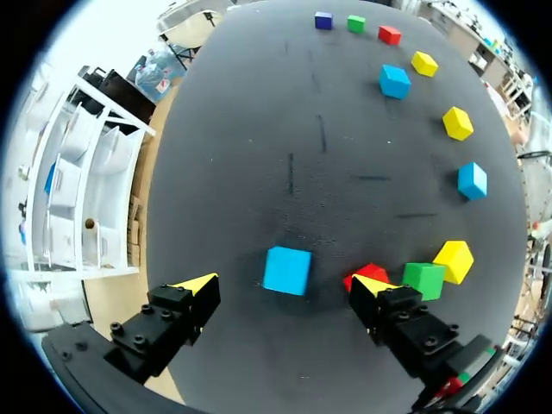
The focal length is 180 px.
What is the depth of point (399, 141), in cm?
15.4
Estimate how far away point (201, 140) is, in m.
0.188
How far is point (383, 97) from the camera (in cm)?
16.3
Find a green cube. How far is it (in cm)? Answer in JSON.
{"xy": [424, 276], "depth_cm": 10.8}
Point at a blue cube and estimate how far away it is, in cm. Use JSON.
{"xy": [286, 271], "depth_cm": 12.5}
